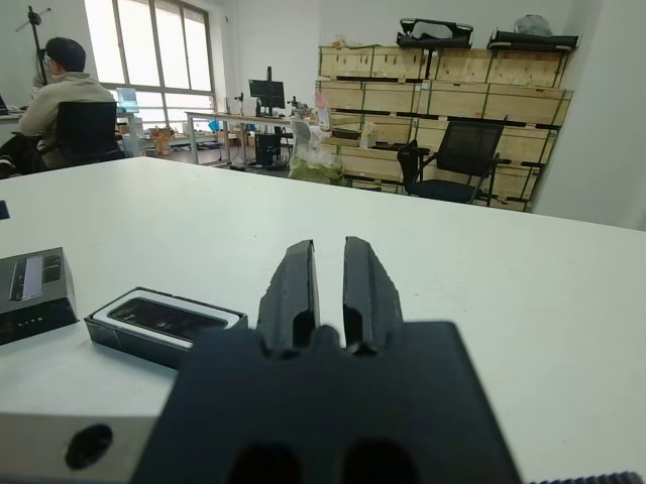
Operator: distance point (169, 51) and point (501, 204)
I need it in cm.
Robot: Just about 450 centimetres.
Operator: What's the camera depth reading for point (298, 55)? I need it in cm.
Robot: Looks like 368 centimetres.
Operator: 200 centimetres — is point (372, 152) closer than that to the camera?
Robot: No.
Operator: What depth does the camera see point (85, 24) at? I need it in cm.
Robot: I'd say 291 centimetres.
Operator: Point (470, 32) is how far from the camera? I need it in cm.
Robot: Somewhere near 222 centimetres.
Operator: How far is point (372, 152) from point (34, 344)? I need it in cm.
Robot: About 266 centimetres.
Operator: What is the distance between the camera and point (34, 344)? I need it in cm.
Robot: Maybe 22 centimetres.
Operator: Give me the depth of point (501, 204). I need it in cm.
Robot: It's roughly 245 centimetres from the lens.
